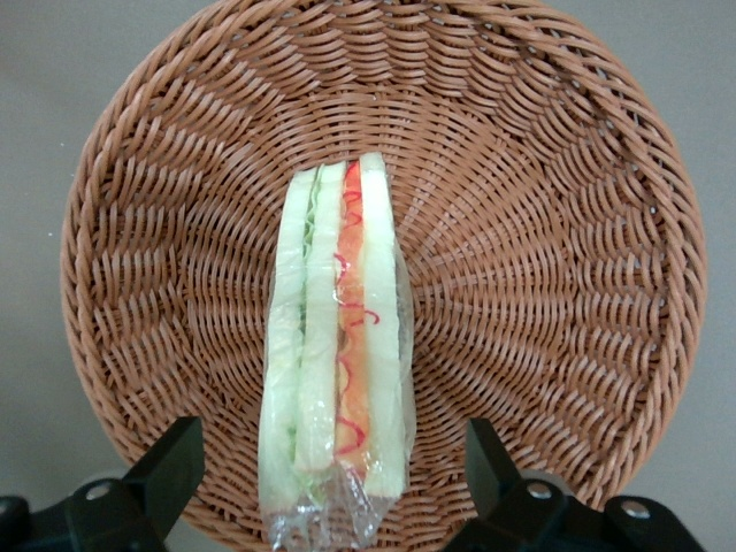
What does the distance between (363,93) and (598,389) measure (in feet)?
0.623

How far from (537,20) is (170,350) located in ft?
0.786

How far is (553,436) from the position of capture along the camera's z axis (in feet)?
0.772

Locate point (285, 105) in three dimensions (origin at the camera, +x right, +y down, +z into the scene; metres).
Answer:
(-0.044, -0.091, 0.229)

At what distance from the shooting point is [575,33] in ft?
0.571

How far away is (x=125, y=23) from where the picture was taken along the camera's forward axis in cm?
23.9

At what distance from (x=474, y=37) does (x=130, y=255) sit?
19.3 centimetres

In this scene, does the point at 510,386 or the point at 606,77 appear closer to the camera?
the point at 606,77

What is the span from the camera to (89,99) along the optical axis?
0.813 ft

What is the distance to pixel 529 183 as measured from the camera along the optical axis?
0.744ft

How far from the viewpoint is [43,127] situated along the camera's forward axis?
25.2cm

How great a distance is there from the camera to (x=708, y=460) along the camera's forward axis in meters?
0.266

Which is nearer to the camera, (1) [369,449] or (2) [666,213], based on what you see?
(1) [369,449]

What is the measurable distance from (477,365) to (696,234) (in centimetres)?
11.7

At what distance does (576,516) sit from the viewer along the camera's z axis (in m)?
0.101

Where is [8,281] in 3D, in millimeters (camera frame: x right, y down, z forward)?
(-222, -1, 271)

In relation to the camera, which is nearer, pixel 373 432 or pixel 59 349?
pixel 373 432

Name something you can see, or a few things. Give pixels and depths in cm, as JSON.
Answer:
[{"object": "sandwich", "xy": [339, 345], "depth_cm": 16.0}]
